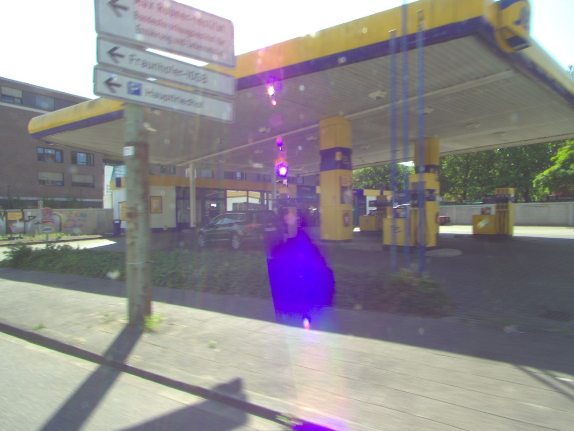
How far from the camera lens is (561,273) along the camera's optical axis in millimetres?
7732

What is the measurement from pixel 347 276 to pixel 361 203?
101ft

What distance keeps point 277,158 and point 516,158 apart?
31990 millimetres

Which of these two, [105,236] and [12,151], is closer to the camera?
[105,236]

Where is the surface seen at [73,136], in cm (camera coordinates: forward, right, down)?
(1602, -965, -342)

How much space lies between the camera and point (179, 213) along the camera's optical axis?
23531 millimetres

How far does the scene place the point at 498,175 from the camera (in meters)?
43.6

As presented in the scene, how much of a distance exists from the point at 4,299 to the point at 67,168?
4747 centimetres

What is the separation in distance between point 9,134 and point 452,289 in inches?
2035

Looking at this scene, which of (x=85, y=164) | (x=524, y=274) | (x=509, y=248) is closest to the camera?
(x=524, y=274)

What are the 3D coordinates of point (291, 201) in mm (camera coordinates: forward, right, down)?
(15451, 180, -586)

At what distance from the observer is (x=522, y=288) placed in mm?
6422

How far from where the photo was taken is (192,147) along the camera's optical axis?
735 inches

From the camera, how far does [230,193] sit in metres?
29.4

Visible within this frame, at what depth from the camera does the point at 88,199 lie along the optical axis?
4883cm

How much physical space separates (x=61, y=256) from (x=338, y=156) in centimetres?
954

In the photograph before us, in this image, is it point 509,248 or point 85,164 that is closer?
point 509,248

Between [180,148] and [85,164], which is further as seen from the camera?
[85,164]

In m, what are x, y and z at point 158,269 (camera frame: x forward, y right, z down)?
(7.98, -2.90, 1.17)

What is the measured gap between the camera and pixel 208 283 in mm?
6882

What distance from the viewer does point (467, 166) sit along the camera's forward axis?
4592 centimetres

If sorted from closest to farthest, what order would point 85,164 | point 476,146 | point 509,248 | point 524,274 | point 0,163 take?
point 524,274, point 509,248, point 476,146, point 0,163, point 85,164

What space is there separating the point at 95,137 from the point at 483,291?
16.5 m
